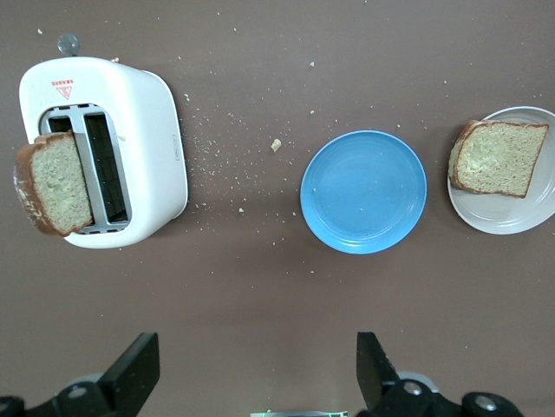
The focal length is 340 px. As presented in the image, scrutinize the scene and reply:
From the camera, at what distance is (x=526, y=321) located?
0.60 m

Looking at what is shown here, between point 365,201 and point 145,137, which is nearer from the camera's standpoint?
point 145,137

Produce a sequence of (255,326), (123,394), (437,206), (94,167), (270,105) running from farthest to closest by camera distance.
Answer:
(255,326) → (437,206) → (270,105) → (94,167) → (123,394)

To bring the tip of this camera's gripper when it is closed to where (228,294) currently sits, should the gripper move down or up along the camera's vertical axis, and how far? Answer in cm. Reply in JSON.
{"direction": "down", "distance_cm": 8.4}

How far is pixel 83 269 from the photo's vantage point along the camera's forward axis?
59.6cm

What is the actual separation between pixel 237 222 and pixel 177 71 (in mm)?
253

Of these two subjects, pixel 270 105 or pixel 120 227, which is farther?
pixel 270 105

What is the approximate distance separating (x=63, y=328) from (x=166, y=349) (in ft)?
0.65

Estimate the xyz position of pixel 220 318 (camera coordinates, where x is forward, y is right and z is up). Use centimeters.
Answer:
(61.6, -11.0, -19.5)

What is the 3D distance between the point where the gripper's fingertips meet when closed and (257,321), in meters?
0.47

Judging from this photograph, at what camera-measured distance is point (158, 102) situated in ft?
1.47

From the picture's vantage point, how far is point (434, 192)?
54.7cm

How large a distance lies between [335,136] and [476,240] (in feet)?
0.98

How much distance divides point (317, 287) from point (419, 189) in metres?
0.24

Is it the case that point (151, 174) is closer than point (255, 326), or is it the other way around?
point (151, 174)

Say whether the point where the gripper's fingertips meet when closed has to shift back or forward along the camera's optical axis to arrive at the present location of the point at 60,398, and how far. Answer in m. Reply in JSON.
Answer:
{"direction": "back", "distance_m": 0.063}

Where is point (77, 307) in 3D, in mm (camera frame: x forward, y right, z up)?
(616, -375, -175)

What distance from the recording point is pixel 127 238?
407mm

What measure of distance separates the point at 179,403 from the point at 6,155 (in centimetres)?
55.1

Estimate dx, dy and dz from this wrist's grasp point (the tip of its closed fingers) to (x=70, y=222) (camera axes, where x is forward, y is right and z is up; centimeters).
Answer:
(20.6, -22.3, 5.0)

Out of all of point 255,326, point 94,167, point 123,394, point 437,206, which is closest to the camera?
point 123,394

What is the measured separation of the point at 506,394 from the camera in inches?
25.30

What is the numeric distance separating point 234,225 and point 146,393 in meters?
0.43

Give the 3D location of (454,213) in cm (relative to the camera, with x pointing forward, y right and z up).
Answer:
(55.5, 28.9, -0.2)

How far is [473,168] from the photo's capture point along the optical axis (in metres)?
0.50

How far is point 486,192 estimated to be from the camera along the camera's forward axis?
513mm

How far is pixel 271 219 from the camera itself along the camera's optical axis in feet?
1.85
